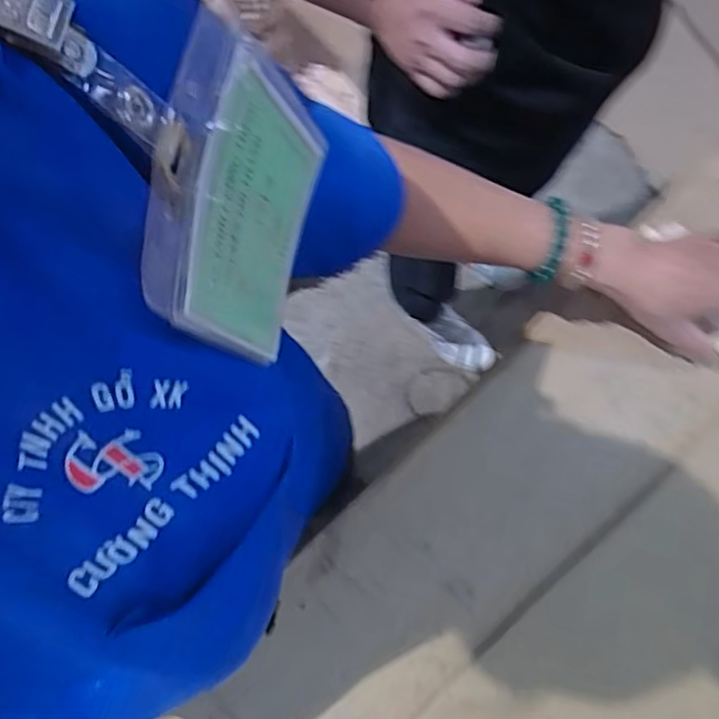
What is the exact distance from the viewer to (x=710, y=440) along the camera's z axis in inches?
17.66

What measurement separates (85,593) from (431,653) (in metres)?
0.321

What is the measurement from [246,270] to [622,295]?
11.94 inches

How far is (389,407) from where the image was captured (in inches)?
48.95

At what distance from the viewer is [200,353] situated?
0.193m

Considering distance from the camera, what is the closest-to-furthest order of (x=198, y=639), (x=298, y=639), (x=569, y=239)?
(x=198, y=639)
(x=569, y=239)
(x=298, y=639)

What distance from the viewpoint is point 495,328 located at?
4.271ft

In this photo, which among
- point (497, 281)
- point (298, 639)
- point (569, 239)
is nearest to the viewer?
point (569, 239)

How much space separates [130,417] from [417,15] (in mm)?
408

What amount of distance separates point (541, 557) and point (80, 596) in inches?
14.14

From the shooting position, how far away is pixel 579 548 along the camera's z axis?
0.451m

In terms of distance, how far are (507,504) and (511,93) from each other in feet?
1.136

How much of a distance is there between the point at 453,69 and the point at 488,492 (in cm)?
34.2

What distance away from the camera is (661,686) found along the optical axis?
410 millimetres

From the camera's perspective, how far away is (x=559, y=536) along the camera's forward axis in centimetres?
45.2

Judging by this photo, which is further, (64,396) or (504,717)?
(504,717)

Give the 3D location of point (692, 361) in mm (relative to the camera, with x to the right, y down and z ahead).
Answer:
(282, 3, 471)

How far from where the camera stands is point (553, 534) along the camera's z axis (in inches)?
17.82

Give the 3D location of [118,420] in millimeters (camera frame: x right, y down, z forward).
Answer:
(-75, 20, 188)

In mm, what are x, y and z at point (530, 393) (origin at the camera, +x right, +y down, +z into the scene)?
(145, 30, 478)

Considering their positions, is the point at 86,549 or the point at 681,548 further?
the point at 681,548

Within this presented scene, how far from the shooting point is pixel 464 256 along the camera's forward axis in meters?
0.405

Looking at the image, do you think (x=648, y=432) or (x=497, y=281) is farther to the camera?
(x=497, y=281)
